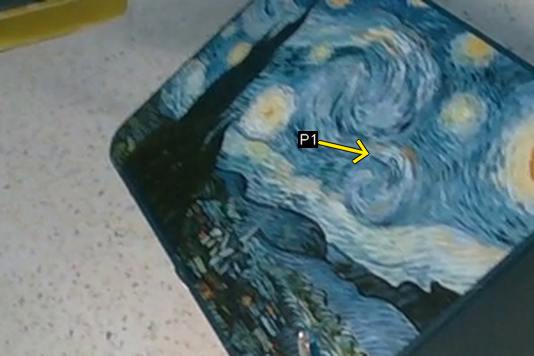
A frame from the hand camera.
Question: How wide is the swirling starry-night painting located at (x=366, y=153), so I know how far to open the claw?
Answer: ~124 mm.

